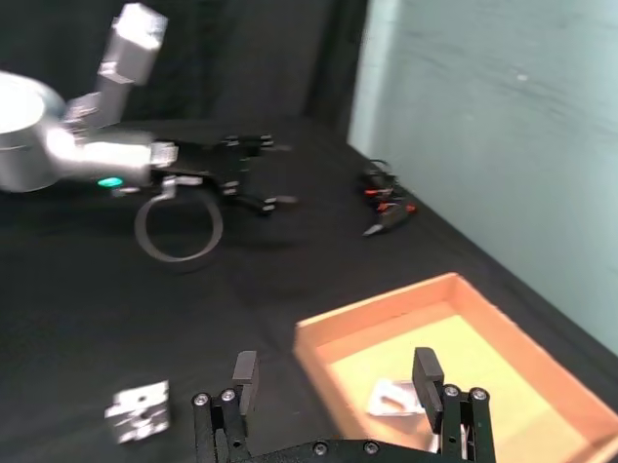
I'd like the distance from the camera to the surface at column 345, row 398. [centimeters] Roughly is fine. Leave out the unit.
29

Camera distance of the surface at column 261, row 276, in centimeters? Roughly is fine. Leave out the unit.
44

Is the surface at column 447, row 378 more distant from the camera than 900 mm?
no

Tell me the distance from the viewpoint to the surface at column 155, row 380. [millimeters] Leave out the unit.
321

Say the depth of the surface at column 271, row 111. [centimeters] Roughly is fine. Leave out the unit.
92

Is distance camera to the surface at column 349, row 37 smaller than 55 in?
yes

